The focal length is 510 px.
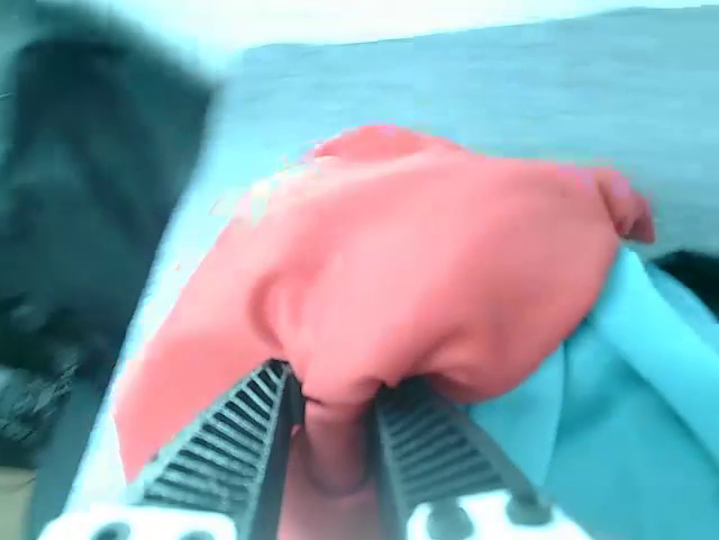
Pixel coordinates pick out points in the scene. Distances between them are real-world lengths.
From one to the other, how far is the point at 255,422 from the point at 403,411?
0.03 metres

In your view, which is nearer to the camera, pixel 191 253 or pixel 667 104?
pixel 667 104

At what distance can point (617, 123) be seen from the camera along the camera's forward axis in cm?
36.9

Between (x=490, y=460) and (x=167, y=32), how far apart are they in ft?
2.19

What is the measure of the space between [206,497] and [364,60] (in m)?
0.48

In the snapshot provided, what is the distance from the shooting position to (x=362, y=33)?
1.665 feet

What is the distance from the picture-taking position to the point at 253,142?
51.0cm

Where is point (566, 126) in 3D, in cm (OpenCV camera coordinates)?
(15.7, -10.9, 38.3)

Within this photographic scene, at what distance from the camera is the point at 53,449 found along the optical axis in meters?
1.07

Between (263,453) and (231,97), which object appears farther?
(231,97)

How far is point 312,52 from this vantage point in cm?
52.7

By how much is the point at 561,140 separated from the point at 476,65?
10.9cm

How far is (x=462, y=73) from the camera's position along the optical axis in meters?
0.44

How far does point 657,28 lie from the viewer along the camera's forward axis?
38.4 centimetres

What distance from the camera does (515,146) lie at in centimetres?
39.4

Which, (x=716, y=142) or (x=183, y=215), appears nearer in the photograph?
(x=716, y=142)

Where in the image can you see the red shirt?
[428,271]

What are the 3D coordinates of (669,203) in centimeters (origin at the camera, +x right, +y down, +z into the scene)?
(20.4, -4.5, 33.4)
